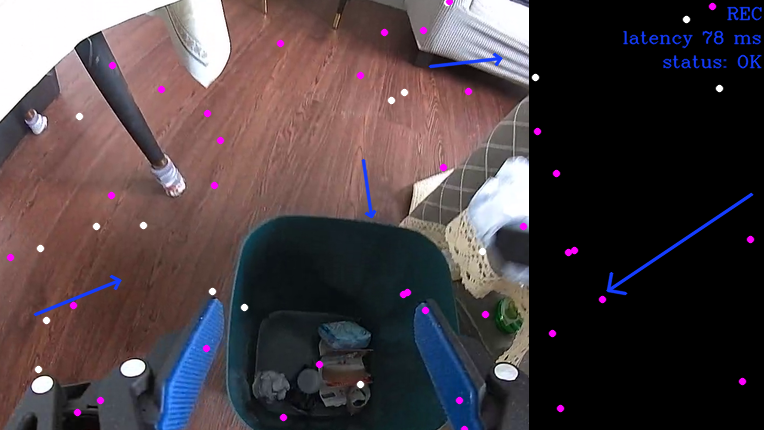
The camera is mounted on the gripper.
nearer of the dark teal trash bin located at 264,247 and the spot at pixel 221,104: the dark teal trash bin located at 264,247
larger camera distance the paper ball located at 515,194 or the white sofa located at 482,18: the white sofa
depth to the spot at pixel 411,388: 0.343 meters
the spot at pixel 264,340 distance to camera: 0.539 meters
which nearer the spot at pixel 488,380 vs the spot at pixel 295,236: the spot at pixel 488,380
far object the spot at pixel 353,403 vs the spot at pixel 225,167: the spot at pixel 225,167
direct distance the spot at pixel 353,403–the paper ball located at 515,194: 0.456 meters
